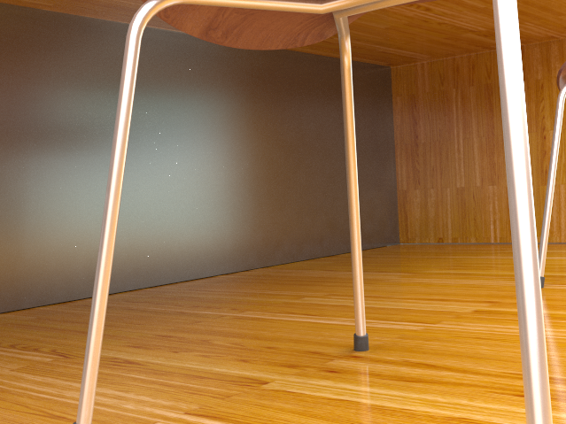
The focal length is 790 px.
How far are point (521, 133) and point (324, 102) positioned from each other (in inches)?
71.3

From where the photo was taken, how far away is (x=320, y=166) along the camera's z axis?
2172 millimetres

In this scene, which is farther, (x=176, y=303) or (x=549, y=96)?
(x=549, y=96)

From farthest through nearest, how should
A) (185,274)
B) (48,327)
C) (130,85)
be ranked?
(185,274), (48,327), (130,85)

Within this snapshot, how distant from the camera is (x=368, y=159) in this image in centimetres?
237

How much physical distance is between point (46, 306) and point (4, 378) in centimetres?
60

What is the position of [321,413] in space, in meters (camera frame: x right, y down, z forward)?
(0.03, 0.17, 0.67)

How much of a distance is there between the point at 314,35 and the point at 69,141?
82 centimetres

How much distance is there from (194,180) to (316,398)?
3.66ft

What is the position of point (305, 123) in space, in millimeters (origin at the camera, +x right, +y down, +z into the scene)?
(59, -238, 2123)

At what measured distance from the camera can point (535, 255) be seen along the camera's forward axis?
40cm

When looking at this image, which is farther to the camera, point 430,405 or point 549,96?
point 549,96

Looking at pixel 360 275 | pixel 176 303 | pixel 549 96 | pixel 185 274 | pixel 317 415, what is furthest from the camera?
pixel 549 96

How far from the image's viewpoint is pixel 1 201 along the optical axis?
138cm

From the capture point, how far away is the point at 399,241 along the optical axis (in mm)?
2506

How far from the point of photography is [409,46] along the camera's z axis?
7.04 feet

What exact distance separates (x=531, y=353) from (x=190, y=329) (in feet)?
2.54

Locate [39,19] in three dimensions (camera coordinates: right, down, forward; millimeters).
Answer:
(-458, -363, 1459)

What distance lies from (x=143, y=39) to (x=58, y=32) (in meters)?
0.22

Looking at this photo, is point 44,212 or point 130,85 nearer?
point 130,85

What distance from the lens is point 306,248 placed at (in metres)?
2.11

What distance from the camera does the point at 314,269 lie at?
1864mm

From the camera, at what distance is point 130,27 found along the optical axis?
1.99 ft
